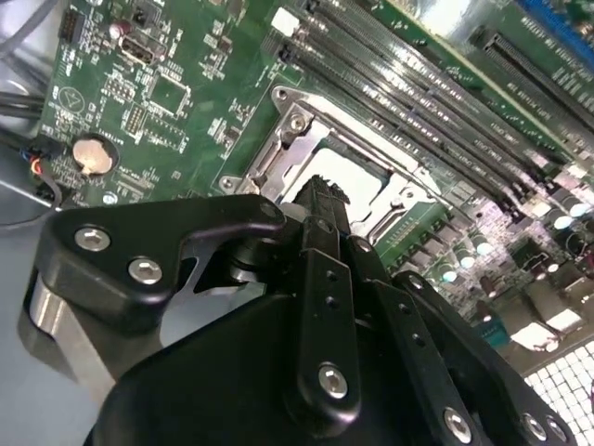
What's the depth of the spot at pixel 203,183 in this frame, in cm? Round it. 20 centimetres.
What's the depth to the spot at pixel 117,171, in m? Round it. 0.20 metres.
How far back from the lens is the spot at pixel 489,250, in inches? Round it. 8 inches.
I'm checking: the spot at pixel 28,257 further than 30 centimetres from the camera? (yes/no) No.
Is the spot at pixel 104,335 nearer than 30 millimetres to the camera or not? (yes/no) No.
